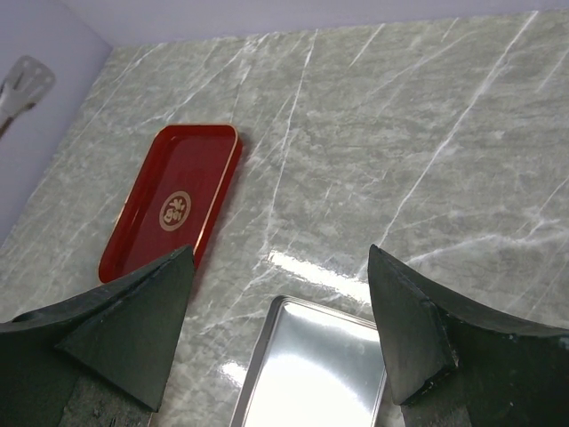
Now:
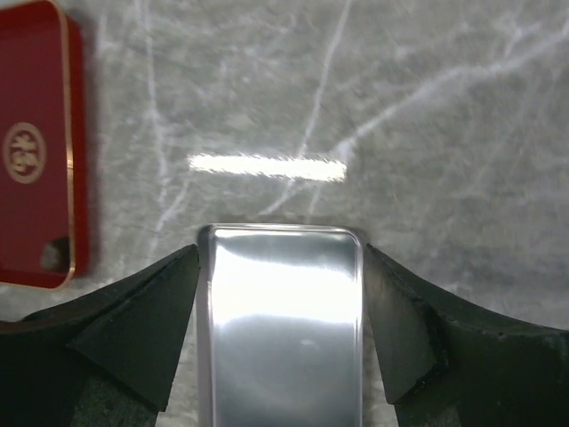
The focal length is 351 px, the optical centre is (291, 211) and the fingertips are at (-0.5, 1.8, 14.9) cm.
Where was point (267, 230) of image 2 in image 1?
[325, 313]
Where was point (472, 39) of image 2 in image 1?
[507, 218]
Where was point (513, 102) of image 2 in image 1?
[532, 269]
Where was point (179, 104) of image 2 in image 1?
[290, 207]
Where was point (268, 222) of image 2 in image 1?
[327, 307]
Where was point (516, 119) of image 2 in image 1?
[533, 282]
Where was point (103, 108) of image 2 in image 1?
[238, 196]
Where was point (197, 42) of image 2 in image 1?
[315, 171]
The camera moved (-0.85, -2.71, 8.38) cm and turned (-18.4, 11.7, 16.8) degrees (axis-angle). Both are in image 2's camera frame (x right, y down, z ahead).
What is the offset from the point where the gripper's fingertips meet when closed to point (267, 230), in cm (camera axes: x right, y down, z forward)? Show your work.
Same point in image 1: (325, 313)
Lens distortion: small
With the camera's turn undone = (325, 313) rotated by (18.4, -11.7, -16.8) degrees = (264, 195)
Parallax in y = 195 − 230 = -35 px
Pixels from centre = 195 − 211 = -16 px
Depth = (focal length × move down − pixels from centre × move ahead) ÷ parallax = (351 × (-2.71) − (-16) × 8.38) ÷ (-35) = (-951.21 − (-134.08)) ÷ (-35) = -817.13 ÷ (-35) = 23.3 cm
Right of the camera = (x − centre x) × depth ÷ focal length = (267 − 291) × 23.3 ÷ 351 = -1.6 cm
Down from the camera = (y − centre y) × depth ÷ focal length = (230 − 211) × 23.3 ÷ 351 = 1.3 cm
From the fingertips = (right, down, depth) − fingertips = (-1.6, 1.3, 23.3) − (-0.5, 1.8, 14.9) = (-1.1, -0.5, 8.4) cm
Would the fingertips close on that exact spot? no
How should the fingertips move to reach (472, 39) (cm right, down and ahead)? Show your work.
Same point in image 1: (507, 218)
Lens distortion: small
With the camera's turn undone = (507, 218) rotated by (18.4, -11.7, -16.8) degrees = (407, 56)
Parallax in x = 407 − 472 = -65 px
Pixels from centre = 407 − 291 = 116 px
Depth = (focal length × move right − pixels from centre × move ahead) ÷ parallax = (351 × (-0.85) − 116 × 8.38) ÷ (-65) = (-298.35 − 972.08) ÷ (-65) = -1270.43 ÷ (-65) = 19.5 cm
Right of the camera ≈ 10.2 cm
Down from the camera ≈ -9.7 cm
From the fingertips = (right, down, depth) − fingertips = (10.2, -9.7, 19.5) − (-0.5, 1.8, 14.9) = (10.7, -11.5, 4.6) cm
Would the fingertips close on that exact spot? no
